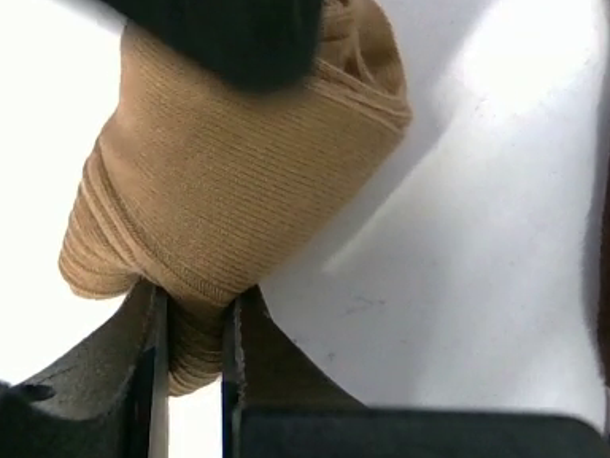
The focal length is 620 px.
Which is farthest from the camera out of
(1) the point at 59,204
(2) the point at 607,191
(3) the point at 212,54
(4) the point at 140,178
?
(1) the point at 59,204

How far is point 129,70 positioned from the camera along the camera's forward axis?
0.111m

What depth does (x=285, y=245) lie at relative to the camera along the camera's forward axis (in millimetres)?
122

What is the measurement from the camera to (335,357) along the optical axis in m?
0.160

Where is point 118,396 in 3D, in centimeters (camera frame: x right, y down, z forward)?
(-2.2, 2.0, 7.1)

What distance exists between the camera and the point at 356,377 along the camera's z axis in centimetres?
15.9

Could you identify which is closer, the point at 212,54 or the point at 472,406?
the point at 212,54

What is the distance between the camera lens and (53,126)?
0.174m

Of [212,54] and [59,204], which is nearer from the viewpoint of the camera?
[212,54]

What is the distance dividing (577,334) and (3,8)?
0.182 m

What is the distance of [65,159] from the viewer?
17.3 centimetres

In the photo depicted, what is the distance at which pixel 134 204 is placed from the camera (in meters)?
0.119

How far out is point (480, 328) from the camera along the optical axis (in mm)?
156

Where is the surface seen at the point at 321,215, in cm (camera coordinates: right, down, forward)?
(0.3, -0.3, 12.2)

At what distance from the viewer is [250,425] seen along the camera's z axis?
0.040 metres

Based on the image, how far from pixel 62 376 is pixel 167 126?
0.163 feet

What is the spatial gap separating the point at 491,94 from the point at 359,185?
57 mm

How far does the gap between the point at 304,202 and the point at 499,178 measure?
6.2 centimetres

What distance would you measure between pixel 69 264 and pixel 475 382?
0.100m

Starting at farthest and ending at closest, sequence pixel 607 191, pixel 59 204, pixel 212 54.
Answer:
pixel 59 204
pixel 607 191
pixel 212 54

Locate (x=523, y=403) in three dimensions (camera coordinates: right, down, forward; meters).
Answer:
(0.051, 0.041, 0.153)

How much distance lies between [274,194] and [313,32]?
1.35 inches

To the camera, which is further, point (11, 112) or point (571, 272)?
point (11, 112)
